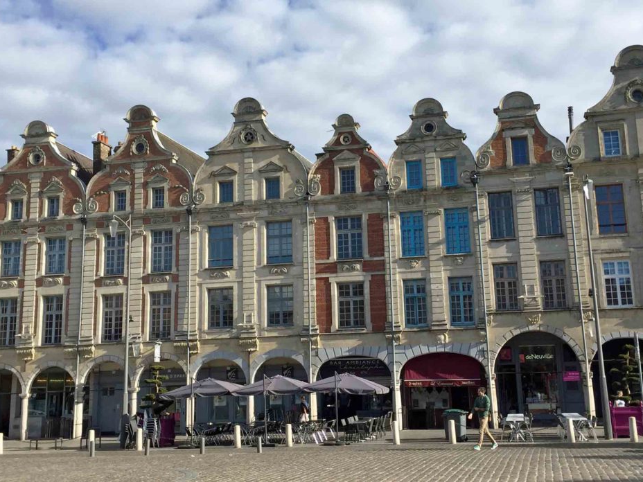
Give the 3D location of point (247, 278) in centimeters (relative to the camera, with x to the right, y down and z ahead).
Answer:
(-336, 170, 3576)

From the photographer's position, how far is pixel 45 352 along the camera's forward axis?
121 ft

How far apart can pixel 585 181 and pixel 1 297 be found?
27.1 metres

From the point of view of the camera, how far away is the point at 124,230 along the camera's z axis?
3732cm

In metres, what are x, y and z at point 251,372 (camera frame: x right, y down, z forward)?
(-3.08, 5.76, 34.75)

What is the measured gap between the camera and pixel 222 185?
122ft

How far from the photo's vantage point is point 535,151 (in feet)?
111

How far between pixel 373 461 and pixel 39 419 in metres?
22.6

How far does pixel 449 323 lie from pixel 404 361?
2499mm

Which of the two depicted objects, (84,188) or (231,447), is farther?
(84,188)

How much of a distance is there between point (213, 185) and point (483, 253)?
12.8 metres

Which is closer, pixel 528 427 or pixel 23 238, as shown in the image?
pixel 528 427

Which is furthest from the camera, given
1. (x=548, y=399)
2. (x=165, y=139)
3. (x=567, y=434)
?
(x=165, y=139)

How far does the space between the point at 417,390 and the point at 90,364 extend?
14881 millimetres

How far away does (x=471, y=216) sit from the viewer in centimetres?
3403

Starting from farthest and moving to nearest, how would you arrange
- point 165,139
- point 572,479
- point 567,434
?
point 165,139
point 567,434
point 572,479

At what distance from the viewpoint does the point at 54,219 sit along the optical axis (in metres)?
38.1

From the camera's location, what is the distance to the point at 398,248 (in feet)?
113

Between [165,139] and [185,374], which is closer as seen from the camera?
[185,374]

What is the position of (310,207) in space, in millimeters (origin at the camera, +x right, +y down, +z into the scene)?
(-483, -1515, 35663)

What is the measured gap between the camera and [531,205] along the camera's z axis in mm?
33502

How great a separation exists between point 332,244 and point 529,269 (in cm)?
855

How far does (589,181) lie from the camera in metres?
28.4
